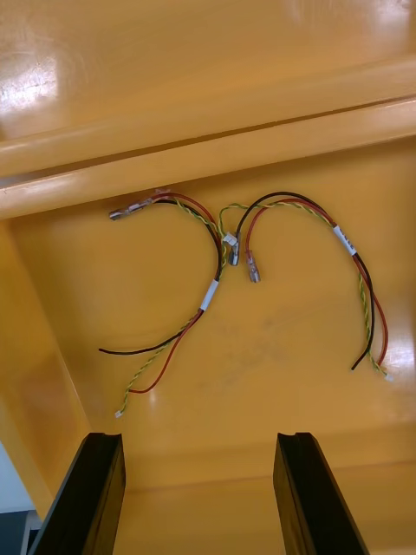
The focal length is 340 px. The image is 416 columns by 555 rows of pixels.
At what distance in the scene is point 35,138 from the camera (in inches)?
6.05

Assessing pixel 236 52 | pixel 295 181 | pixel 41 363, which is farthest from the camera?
pixel 41 363

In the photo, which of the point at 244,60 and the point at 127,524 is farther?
the point at 127,524

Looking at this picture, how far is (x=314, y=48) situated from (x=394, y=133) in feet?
0.265

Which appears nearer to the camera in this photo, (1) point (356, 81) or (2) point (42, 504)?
(1) point (356, 81)

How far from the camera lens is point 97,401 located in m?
0.282

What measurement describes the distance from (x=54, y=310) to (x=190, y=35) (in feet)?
0.656

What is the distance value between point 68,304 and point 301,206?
177 mm

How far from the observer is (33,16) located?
7.39 inches

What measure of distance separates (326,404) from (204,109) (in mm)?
241

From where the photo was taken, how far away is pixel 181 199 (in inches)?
8.66

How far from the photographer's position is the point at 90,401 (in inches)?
11.14

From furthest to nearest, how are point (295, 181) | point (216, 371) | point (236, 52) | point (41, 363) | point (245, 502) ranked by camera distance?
1. point (245, 502)
2. point (216, 371)
3. point (41, 363)
4. point (295, 181)
5. point (236, 52)

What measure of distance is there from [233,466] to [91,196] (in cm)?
26.6

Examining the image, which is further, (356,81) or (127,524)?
(127,524)

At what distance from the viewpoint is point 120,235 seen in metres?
0.231

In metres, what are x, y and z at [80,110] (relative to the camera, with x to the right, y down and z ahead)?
(-0.072, -0.100, 0.204)

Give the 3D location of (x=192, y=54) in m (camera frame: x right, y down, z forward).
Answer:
(-0.004, -0.126, 0.192)

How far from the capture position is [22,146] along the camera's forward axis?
0.154 metres

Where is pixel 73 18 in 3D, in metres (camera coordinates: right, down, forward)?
(-0.071, -0.143, 0.187)

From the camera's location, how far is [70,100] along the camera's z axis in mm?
202

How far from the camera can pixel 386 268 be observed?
234 millimetres

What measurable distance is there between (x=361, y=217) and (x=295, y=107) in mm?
106
